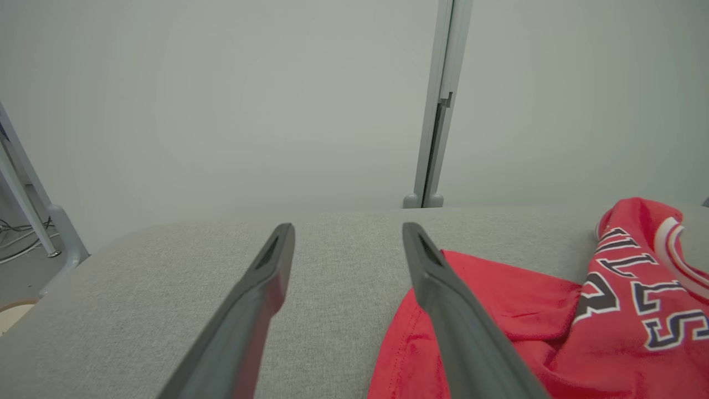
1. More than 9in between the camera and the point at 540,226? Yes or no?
yes
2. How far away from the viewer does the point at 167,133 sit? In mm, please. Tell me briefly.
The depth of the point at 167,133 is 641mm.
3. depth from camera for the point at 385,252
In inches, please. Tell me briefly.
The camera is separated from the point at 385,252 by 12.6in.
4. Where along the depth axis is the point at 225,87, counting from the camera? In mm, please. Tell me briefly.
Looking through the camera, the point at 225,87 is about 603mm away.
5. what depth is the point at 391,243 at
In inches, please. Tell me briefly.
Along the camera's viewing axis, the point at 391,243 is 13.4in out.
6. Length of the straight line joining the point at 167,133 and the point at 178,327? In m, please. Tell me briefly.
The distance of the point at 167,133 from the point at 178,327 is about 0.581m.
